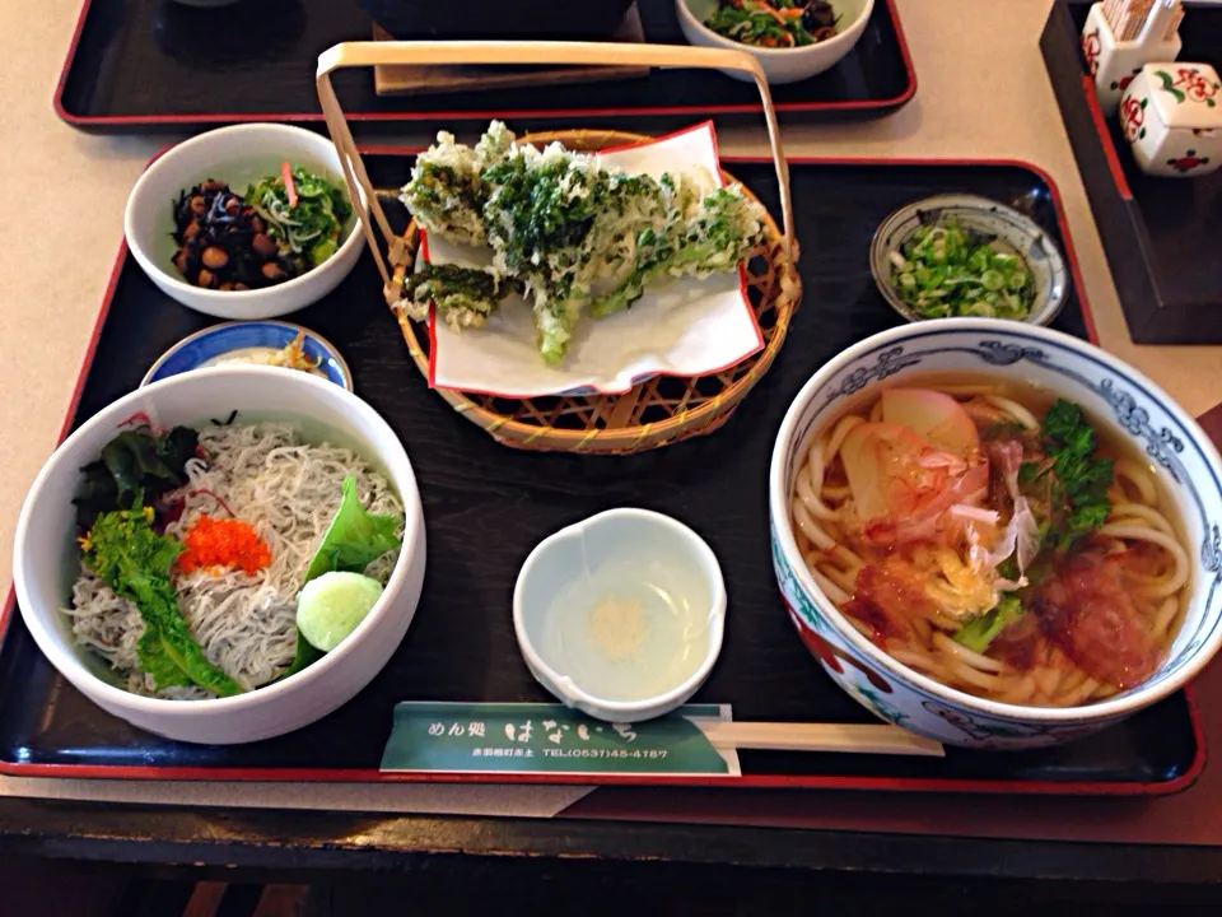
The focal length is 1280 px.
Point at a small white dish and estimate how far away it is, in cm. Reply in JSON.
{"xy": [236, 172], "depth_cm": 61.3}
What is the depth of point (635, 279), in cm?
57.0
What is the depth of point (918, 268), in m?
0.58
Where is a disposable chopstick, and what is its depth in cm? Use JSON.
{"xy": [820, 738], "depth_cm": 47.4}
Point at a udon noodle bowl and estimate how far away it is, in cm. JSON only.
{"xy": [993, 540], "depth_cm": 47.7}
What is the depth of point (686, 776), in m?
0.47
